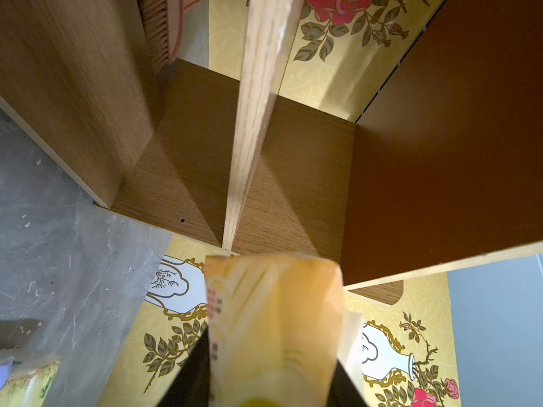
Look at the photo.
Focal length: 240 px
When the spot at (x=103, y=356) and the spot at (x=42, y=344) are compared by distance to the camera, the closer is the spot at (x=42, y=344).
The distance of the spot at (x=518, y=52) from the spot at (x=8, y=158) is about 35.3 cm.
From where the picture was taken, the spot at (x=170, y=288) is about 67.5 cm away.
